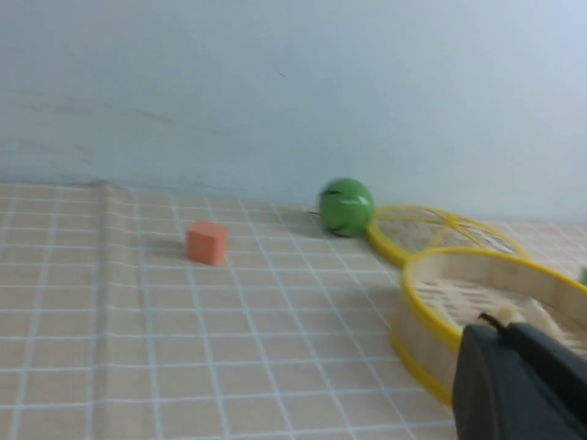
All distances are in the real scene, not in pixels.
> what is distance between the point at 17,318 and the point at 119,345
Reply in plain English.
Roughly 92 mm in a straight line.
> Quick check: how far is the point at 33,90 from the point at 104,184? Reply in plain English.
The distance is about 143 mm.
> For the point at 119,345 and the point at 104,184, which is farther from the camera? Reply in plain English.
The point at 104,184.
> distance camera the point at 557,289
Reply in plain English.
582 mm or so.
